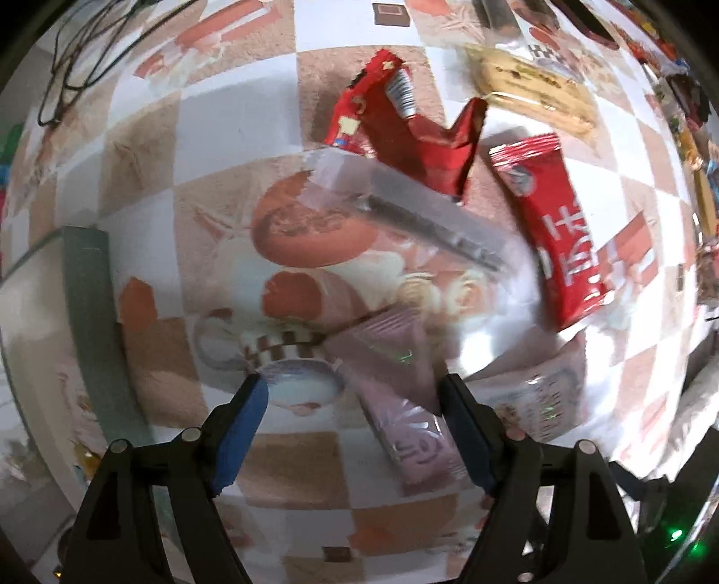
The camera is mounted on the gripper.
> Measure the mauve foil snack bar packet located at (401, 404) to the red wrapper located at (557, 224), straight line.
That's roughly 10.4 cm.
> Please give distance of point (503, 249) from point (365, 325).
Looks like 7.0 cm.
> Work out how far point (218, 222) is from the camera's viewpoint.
10.6 cm, roughly.
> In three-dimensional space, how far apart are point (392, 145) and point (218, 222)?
Straight line: 7.8 cm.
